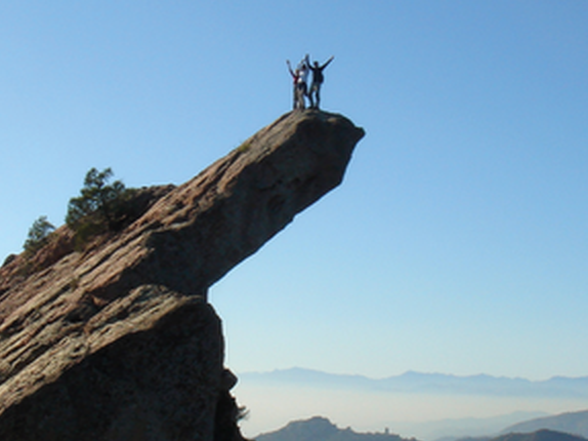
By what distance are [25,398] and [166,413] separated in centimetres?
437

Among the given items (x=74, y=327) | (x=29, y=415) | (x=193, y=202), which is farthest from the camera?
(x=193, y=202)

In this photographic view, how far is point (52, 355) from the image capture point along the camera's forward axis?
80.0 ft

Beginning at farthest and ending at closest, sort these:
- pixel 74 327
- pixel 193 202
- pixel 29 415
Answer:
1. pixel 193 202
2. pixel 74 327
3. pixel 29 415

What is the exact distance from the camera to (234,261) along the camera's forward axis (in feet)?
119

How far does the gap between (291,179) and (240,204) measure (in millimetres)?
3309

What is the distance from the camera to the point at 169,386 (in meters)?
23.0

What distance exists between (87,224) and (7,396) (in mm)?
23388

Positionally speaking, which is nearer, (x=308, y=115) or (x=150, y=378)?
(x=150, y=378)

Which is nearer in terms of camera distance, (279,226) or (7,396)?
(7,396)

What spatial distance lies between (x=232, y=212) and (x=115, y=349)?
14.3 metres

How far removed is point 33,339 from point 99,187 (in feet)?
66.7

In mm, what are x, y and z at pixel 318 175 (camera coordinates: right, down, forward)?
(1304, -2479, 39130)

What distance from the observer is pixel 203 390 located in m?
23.6

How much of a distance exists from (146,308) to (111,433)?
4.70m

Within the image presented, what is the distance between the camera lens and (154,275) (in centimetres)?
3267

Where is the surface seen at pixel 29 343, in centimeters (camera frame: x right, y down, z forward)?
(-1063, 494, 2833)

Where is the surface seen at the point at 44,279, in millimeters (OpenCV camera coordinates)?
(-15427, 3673, 43329)

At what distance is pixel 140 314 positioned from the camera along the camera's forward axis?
81.2 feet

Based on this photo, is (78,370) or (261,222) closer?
(78,370)

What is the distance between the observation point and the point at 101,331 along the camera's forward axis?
24534 mm

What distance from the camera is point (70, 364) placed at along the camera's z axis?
73.6 ft

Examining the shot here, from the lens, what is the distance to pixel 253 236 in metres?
37.2
